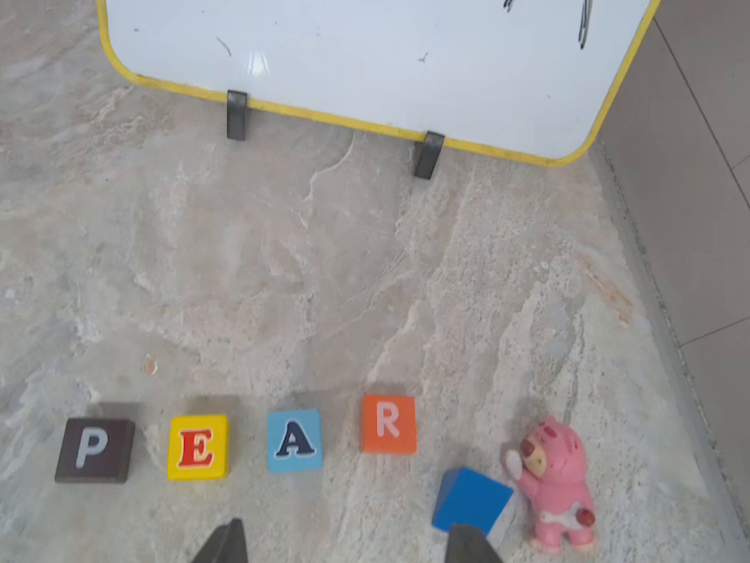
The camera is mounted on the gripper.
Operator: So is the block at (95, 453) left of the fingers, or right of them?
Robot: left
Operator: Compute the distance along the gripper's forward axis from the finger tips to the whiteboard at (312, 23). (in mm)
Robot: about 273 millimetres
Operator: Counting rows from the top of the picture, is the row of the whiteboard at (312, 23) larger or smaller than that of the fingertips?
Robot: smaller
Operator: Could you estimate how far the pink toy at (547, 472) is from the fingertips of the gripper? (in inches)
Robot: about 7.6 inches
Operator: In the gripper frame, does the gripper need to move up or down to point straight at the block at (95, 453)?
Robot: down
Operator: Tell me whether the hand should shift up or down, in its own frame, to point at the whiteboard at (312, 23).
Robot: up
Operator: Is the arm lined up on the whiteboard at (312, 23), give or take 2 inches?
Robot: no
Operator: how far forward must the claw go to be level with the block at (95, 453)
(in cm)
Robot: about 10.8 centimetres
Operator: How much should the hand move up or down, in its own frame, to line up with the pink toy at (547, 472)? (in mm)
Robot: down: 106 millimetres
